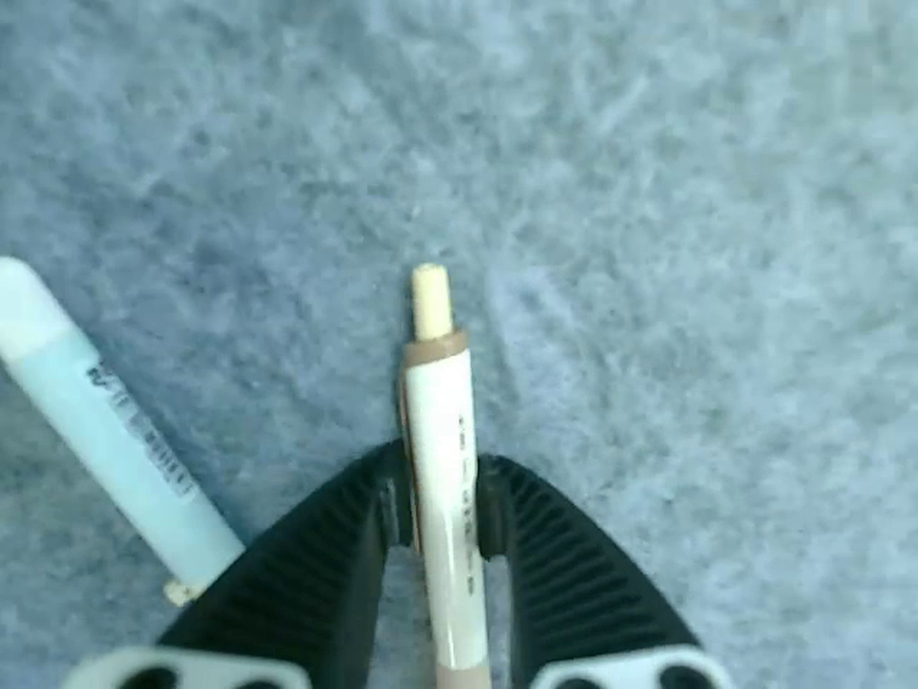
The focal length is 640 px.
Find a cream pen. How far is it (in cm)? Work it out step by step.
Location: (438, 429)
Endpoints: (410, 479), (476, 475)
Size in the image = sqrt((476 - 410)**2 + (479 - 475)**2) = 66 px
Real size ~ 1.2 cm
Depth = focal length * real size / size in the image = 640 * 1.2 / 66 = 11.6 cm
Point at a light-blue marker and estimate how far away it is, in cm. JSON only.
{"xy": [108, 429], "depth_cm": 10.8}
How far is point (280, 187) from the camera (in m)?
0.099
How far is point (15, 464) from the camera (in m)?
0.122
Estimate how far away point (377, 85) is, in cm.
9.3
